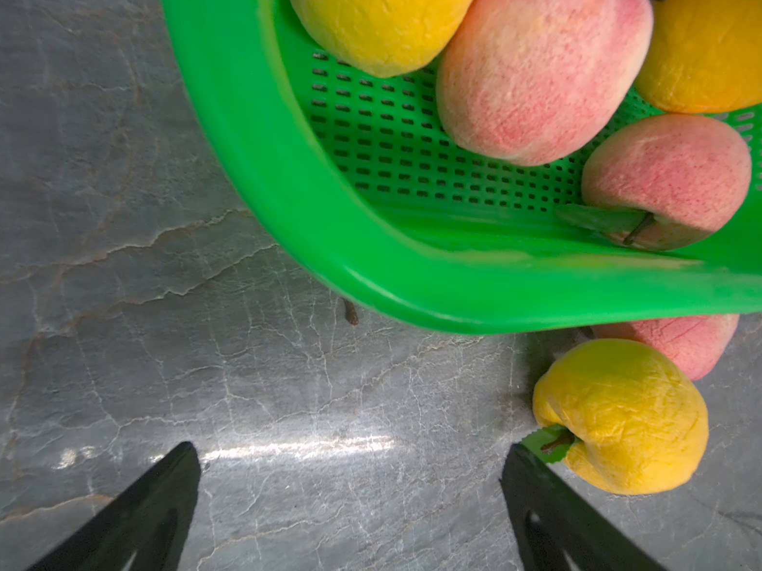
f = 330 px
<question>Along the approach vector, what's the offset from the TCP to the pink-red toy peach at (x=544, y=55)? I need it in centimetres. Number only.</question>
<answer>7.3</answer>
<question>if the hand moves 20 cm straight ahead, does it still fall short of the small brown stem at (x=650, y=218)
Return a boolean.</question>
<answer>False</answer>
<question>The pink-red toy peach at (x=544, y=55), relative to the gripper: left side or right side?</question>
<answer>right</answer>
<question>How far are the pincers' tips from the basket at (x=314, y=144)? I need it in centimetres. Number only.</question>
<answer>8.2</answer>
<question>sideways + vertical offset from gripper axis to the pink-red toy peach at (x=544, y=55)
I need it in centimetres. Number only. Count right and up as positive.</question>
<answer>(7.0, 10.2)</answer>
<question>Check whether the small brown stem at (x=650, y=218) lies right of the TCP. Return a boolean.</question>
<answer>True</answer>
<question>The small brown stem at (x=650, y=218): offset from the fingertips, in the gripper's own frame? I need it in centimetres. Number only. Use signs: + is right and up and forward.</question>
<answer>(17.3, 3.3, 11.6)</answer>
